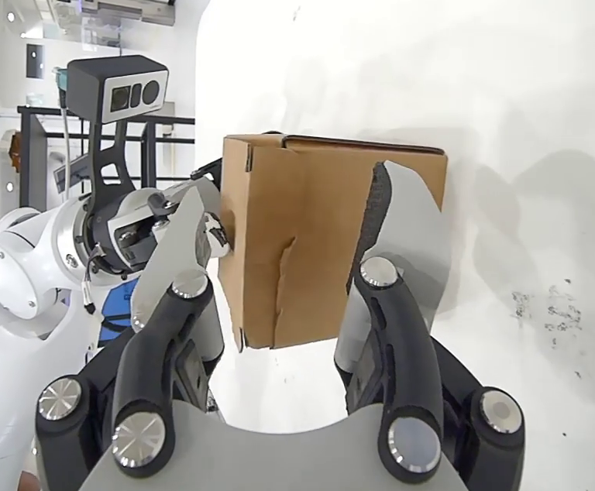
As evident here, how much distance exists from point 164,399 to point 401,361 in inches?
1.63

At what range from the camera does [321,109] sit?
0.848 feet

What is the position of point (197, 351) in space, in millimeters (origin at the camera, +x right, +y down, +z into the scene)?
(-23, 23, 87)

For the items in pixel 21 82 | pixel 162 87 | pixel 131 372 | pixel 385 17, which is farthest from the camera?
pixel 21 82

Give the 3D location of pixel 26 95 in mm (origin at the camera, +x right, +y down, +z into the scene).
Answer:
(-3232, -1731, 4051)

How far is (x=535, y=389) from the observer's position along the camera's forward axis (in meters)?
0.140

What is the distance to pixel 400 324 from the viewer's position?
76mm

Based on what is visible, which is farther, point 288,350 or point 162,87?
point 288,350

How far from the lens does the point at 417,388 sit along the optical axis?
67 mm

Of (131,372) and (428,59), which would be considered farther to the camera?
(428,59)

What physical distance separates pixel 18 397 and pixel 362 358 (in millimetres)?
369

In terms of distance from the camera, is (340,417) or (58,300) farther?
(58,300)

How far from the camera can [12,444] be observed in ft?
1.159

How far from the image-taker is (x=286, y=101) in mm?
308

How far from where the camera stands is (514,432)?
0.068 meters

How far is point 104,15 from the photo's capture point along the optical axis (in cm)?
315.6

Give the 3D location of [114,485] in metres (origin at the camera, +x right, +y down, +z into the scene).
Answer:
(-0.026, 0.034, 0.056)

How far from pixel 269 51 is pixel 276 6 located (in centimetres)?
4.1

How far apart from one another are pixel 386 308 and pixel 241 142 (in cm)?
8.6

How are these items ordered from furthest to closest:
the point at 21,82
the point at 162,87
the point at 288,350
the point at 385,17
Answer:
the point at 21,82
the point at 288,350
the point at 162,87
the point at 385,17

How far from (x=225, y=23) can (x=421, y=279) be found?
0.476m

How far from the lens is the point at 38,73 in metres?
3.928

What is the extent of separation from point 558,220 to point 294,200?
0.305 ft
